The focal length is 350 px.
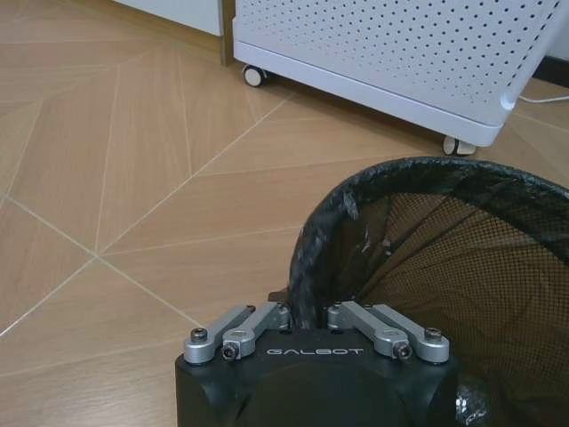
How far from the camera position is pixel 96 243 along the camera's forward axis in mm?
503

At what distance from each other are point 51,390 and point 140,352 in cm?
9.5

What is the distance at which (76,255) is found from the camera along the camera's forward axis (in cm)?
48.8

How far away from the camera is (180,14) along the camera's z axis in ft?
2.68

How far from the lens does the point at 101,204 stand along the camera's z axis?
0.55 m

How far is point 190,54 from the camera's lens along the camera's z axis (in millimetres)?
892

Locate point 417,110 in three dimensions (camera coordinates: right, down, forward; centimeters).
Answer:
(24.0, -19.6, 63.6)

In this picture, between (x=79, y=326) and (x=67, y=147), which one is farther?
(x=67, y=147)

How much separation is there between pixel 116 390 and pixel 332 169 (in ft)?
1.54

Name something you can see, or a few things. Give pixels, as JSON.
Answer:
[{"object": "trash bin", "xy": [462, 268]}]

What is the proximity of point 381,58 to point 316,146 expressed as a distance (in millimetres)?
192

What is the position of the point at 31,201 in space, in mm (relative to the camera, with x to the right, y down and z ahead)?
(-399, -26, 546)

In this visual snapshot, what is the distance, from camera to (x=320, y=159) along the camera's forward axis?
2.157 feet

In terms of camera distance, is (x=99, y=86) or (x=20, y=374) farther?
(x=99, y=86)

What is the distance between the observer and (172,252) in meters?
0.50

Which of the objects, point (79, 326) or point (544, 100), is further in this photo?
point (544, 100)

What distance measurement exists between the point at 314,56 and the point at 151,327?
55.4 cm

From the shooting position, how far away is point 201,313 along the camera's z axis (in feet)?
1.46
